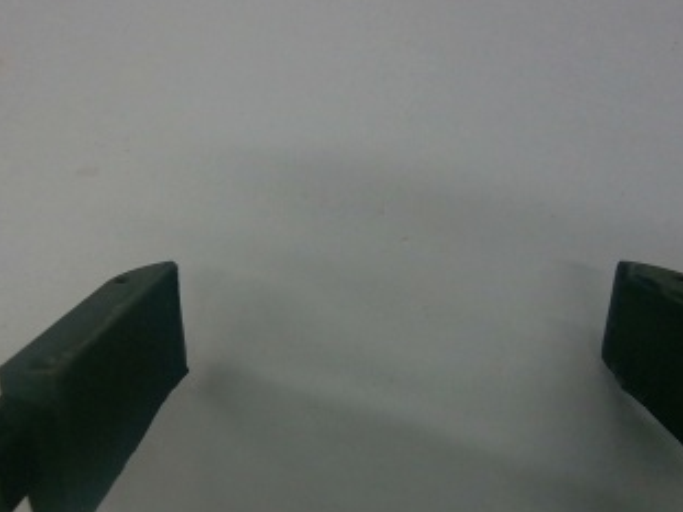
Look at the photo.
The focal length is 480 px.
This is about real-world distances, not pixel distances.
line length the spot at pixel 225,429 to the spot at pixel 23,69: 5.2 inches
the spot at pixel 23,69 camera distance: 5.9 inches
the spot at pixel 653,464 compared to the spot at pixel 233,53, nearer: The spot at pixel 653,464
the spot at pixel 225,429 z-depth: 3.9 inches
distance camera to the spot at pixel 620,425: 3.8 inches
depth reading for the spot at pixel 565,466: 3.7 inches
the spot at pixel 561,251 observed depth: 4.4 inches
